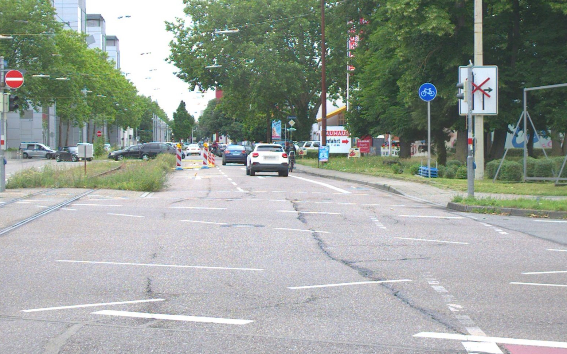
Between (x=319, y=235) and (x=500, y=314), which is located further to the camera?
(x=319, y=235)

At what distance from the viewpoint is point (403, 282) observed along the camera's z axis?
13.8 metres

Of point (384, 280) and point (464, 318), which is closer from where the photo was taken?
point (464, 318)

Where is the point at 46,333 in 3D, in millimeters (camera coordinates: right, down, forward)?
(-1905, 1247, 10033)

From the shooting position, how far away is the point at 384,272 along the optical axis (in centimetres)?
1485

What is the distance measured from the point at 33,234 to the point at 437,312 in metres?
11.2

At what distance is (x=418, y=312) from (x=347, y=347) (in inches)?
88.8

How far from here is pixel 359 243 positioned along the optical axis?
19.1m

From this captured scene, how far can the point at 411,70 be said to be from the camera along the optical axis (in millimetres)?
69240

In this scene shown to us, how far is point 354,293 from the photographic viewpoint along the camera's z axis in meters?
12.7

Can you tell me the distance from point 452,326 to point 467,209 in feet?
62.4

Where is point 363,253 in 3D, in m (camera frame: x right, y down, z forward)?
(1.12, 1.06, 17.49)

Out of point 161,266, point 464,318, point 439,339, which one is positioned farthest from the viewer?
point 161,266

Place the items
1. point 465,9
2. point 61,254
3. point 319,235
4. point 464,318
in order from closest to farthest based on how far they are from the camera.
point 464,318 → point 61,254 → point 319,235 → point 465,9

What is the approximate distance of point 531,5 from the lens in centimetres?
6336

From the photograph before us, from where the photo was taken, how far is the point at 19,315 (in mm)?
11071

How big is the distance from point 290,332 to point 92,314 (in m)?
2.03

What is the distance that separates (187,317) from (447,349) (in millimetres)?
2718

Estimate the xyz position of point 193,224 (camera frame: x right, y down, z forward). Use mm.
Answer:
(-1681, 893, 23361)

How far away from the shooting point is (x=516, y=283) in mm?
13701

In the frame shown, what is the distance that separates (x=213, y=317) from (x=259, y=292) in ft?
6.54

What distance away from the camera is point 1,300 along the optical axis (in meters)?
12.3
